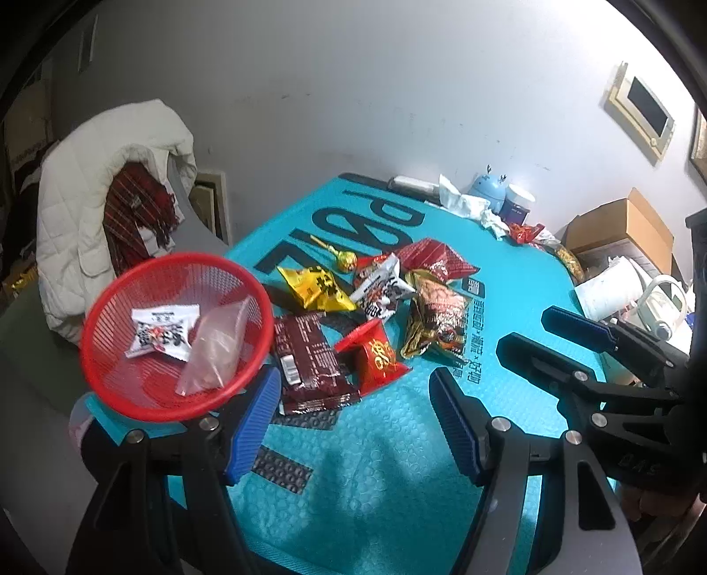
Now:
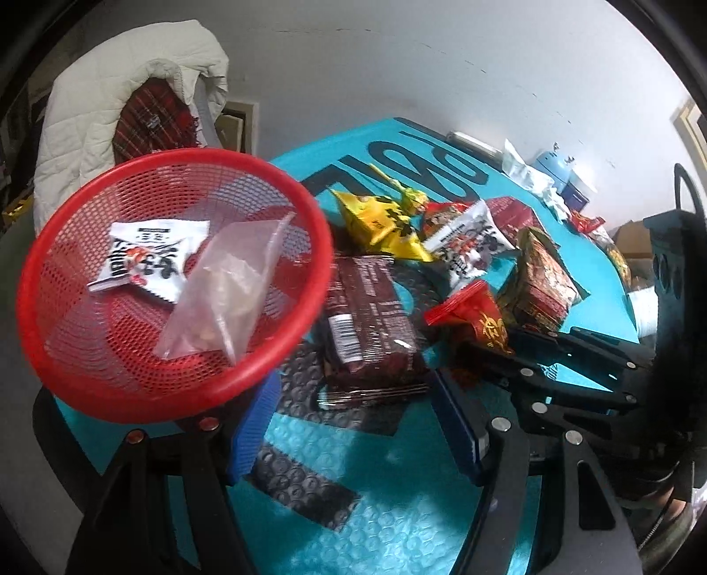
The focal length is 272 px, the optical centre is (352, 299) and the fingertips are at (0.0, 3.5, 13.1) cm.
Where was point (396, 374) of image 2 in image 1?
[325, 389]
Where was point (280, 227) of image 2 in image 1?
[243, 307]
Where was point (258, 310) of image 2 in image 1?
[235, 360]
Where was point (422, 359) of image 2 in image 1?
[344, 378]
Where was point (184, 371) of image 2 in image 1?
[196, 402]
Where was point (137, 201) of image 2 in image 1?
[146, 291]
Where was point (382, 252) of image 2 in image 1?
[317, 309]
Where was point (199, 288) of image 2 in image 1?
[199, 351]
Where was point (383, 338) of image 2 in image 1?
[314, 367]
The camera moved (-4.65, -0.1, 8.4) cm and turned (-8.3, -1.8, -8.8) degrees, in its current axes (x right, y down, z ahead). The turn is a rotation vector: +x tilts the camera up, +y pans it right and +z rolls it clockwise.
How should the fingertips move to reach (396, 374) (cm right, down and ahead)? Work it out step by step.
Same point in image 1: (325, 389)
Lens distortion: small
With the camera's turn undone = (325, 389) rotated by (8.3, 1.8, 8.8) degrees = (324, 343)
Disparity in x = 324 - 396 = -72 px
Pixels from centre = 324 - 352 = -28 px
Depth = (focal length * move right - pixels from centre * move ahead) / disparity = (272 * (-4.65) - (-28) * 8.4) / (-72) = (-1264.8 - (-235.2)) / (-72) = -1029.6 / (-72) = 14.3 cm
Right of the camera = (x - centre x) * depth / focal length = (396 - 352) * 14.3 / 272 = 2.3 cm
Down from the camera = (y - centre y) * depth / focal length = (374 - 299) * 14.3 / 272 = 3.9 cm
From the fingertips = (right, down, depth) - fingertips = (2.3, 3.9, 14.3) - (0.0, 3.5, 13.1) = (2.3, 0.4, 1.2) cm
Would closing now pinch that exact spot? maybe
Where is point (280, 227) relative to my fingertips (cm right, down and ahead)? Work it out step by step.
Same point in image 1: (243, 307)
Lens distortion: too large to triangulate
Estimated depth ~ 13.9 cm
Right of the camera ~ -3.9 cm
Down from the camera ~ -3.9 cm
From the fingertips = (right, down, depth) - fingertips = (-3.9, -3.9, 13.9) - (0.0, 3.5, 13.1) = (-3.9, -7.4, 0.8) cm
Would closing now pinch that exact spot? no
